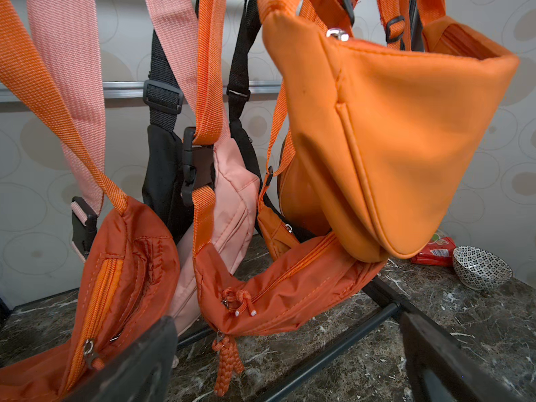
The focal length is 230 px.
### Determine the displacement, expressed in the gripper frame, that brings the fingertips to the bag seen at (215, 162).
Left: 7.2 cm, up: 1.9 cm, forward: 15.4 cm.

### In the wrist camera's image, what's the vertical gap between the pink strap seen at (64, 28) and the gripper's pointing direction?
Up: 11.9 cm.

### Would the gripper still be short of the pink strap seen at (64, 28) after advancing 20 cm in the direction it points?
No.

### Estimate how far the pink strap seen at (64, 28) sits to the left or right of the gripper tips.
Left: 16.3 cm.

